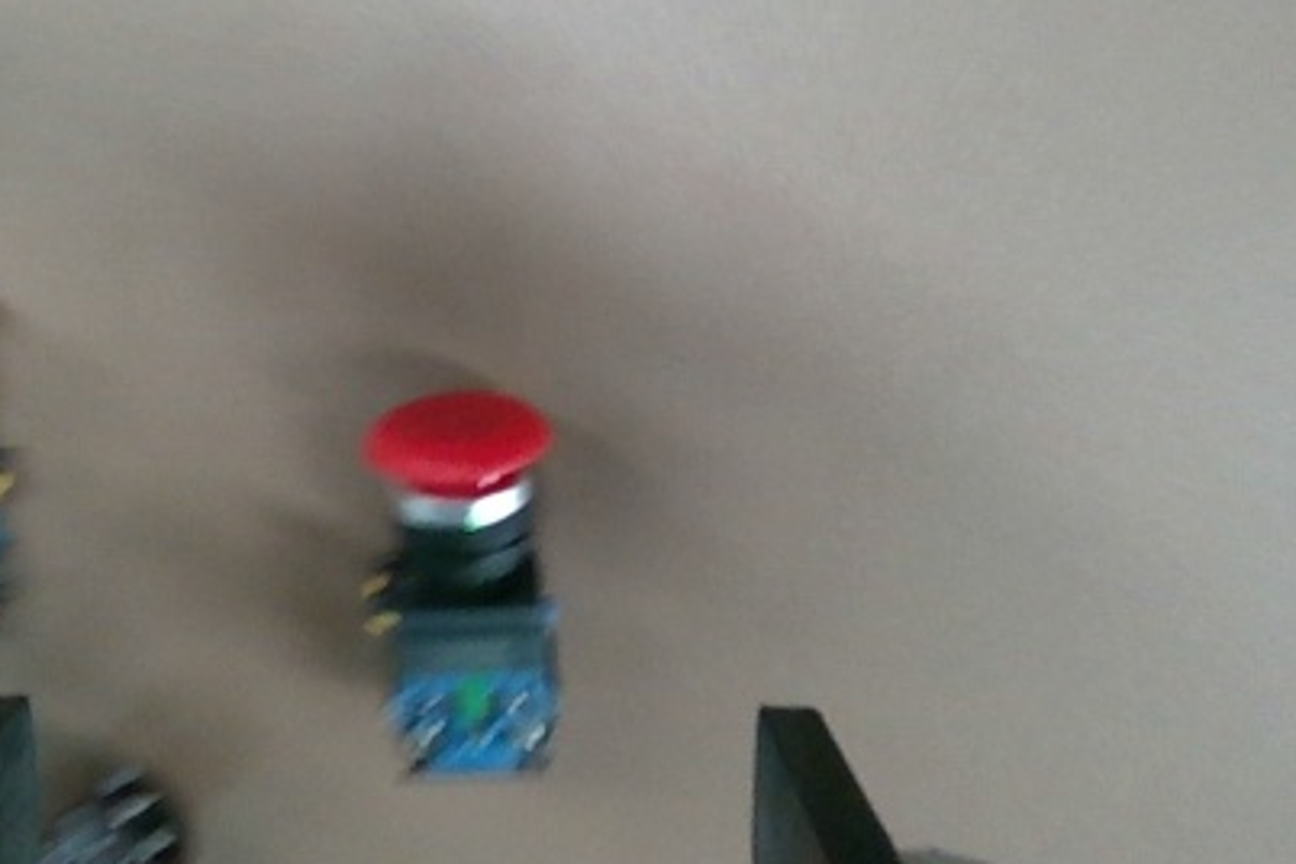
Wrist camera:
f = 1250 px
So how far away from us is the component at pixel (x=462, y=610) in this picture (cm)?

26.4 cm.

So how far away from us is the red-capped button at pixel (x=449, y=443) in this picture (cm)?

25.9 cm.

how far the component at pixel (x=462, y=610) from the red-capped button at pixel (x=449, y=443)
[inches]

About 1.4 in.

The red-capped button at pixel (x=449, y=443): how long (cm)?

Estimated 3.8 cm.

